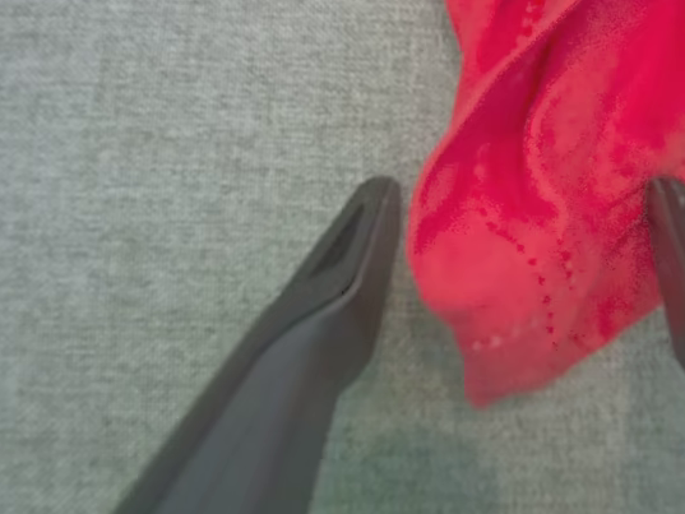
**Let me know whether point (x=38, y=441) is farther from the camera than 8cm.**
Yep

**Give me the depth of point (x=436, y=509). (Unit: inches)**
Roughly 3.9in

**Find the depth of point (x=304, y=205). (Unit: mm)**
Roughly 106mm

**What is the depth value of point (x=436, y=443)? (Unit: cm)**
Roughly 10.0cm

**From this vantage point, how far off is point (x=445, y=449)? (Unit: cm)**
Roughly 10.0cm

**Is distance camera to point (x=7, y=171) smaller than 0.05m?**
Nope

